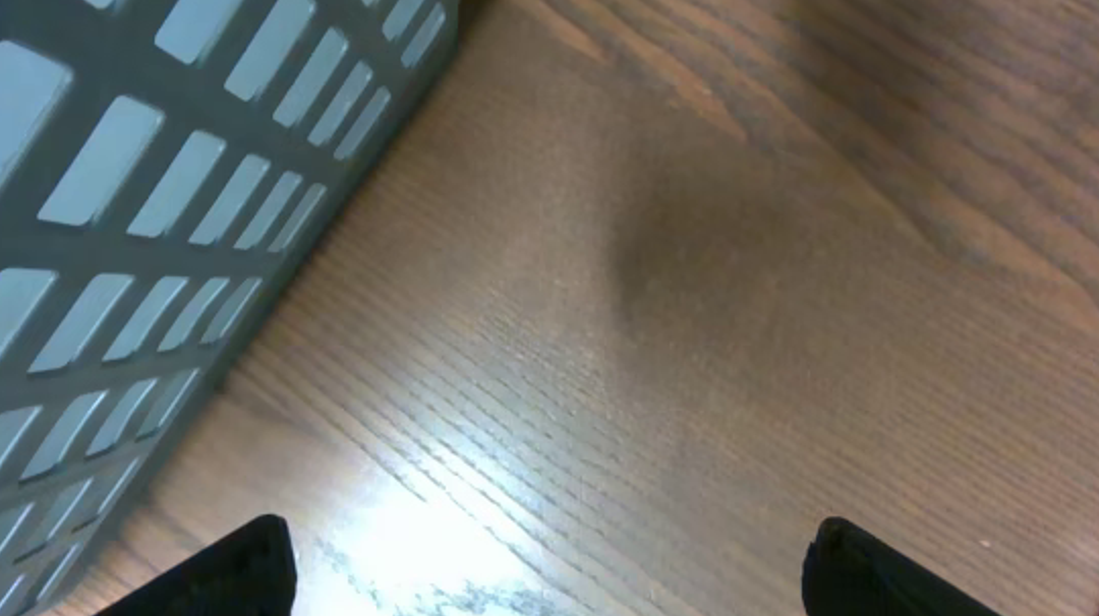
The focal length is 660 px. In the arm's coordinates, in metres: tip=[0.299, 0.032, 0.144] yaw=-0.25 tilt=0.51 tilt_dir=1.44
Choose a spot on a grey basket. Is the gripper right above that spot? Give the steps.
Grey basket: at (153, 100)
Spot straight below the gripper: (568, 430)
Gap right in the image ≈ -0.071 m
Gap up in the image ≈ 0.075 m
Image right, in the arm's axes = (cos(yaw), sin(yaw)) = (cos(-0.25), sin(-0.25)) = (0.969, -0.247)
Image up, in the arm's axes = (-sin(yaw), cos(yaw)) = (0.247, 0.969)
Move = gap right · image right + gap up · image up = -0.071 · (0.969, -0.247) + 0.075 · (0.247, 0.969) = (-0.050, 0.090) m
New position = tip + move = (0.299, 0.032) + (-0.050, 0.090) = (0.249, 0.122) m
Distance to move = √((-0.050)² + 0.090²) = 0.103 m
Lined up (within 0.02 m)? 0.103 ≥ 0.02, so no
